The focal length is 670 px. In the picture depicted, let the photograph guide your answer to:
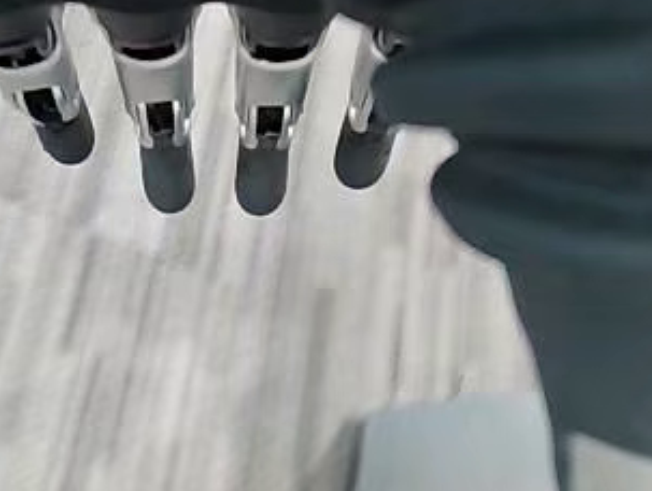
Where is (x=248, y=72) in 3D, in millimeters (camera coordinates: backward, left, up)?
(-157, 18, 40)

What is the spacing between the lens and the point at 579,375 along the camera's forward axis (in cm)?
10.9

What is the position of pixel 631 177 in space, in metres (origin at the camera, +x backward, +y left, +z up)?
(-0.085, -0.035, 0.008)

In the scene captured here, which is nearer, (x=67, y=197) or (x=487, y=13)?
(x=487, y=13)

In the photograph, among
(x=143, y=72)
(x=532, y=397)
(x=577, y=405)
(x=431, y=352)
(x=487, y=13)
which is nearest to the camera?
(x=487, y=13)

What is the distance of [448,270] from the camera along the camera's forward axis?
938 millimetres

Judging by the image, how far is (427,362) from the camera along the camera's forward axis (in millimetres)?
873

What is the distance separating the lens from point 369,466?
71.0cm

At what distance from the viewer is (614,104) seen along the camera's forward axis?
7.4 centimetres

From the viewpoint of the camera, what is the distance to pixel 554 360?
0.111 meters

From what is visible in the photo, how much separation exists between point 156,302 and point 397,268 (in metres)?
0.340

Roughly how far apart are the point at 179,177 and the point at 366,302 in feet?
2.105

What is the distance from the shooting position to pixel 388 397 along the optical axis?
81.8 centimetres

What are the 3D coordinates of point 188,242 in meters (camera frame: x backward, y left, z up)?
(-0.710, 0.148, 0.004)

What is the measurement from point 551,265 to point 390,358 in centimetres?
75.9

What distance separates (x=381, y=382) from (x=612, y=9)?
77.4 cm

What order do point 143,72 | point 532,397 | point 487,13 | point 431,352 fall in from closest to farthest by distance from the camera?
1. point 487,13
2. point 143,72
3. point 532,397
4. point 431,352

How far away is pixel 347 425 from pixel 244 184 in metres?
0.615

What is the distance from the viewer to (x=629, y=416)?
11.0 centimetres

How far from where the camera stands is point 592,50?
2.76 inches

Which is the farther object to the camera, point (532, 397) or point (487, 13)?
point (532, 397)

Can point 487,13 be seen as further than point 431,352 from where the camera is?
No

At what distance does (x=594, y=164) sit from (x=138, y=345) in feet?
2.005
